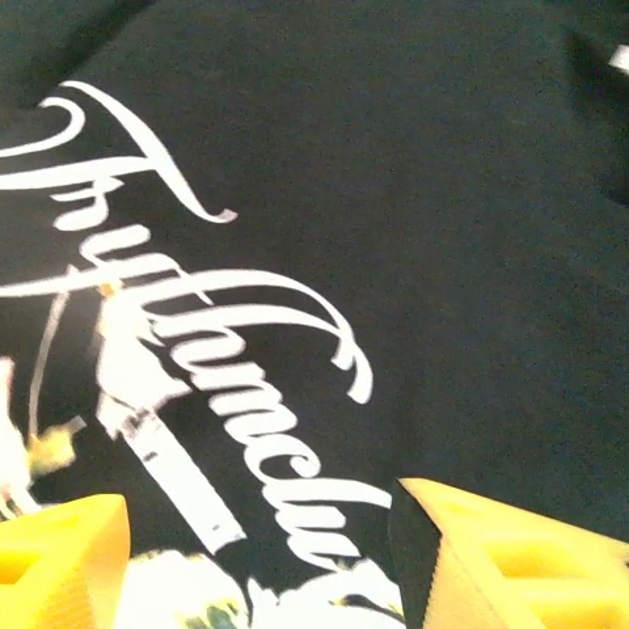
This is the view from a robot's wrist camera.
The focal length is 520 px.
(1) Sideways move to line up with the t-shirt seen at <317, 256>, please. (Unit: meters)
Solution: 0.018 m to the right
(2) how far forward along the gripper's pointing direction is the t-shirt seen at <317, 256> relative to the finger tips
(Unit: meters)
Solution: roughly 0.082 m
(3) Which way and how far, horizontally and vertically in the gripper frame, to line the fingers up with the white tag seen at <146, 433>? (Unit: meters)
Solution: 0.033 m to the left and 0.024 m down
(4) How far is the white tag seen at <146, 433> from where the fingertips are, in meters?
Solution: roughly 0.065 m
